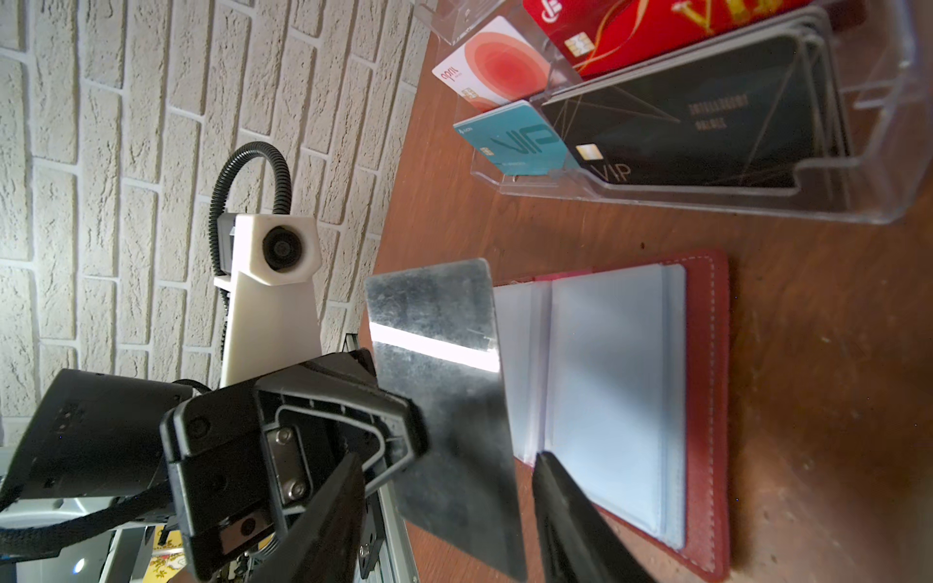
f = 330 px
> In a per-half count of items, which half's total, left or right, does the red VIP card at (607, 35) not add to?
left
> Scanning the gripper left-to-right across the camera view, does it line up with the red VIP card at (607, 35) before or after crossing where it is now?
after
